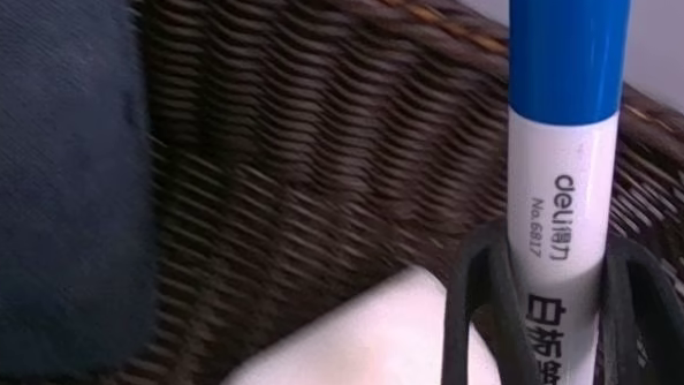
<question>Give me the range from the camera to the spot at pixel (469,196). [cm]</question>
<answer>That's 28.9 centimetres.</answer>
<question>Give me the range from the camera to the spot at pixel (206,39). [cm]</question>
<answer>That's 25.4 centimetres.</answer>
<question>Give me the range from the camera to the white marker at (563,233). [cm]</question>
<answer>That's 11.2 centimetres.</answer>
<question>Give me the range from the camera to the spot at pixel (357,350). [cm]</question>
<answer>That's 25.1 centimetres.</answer>
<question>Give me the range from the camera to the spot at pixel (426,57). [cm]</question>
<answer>That's 23.3 centimetres.</answer>
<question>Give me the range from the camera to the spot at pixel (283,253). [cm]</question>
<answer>That's 29.5 centimetres.</answer>
